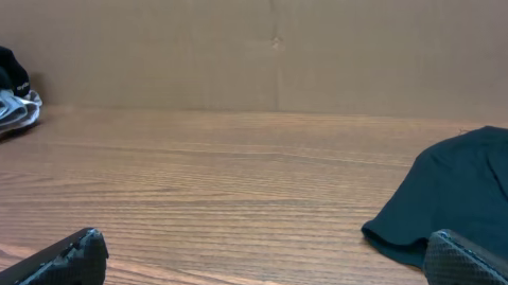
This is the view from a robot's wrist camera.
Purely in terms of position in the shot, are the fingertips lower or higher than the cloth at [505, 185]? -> lower
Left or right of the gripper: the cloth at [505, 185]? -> right
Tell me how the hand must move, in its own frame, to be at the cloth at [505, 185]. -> right by 279 mm / down by 163 mm / forward by 262 mm
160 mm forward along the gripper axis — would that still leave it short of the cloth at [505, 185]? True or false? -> true
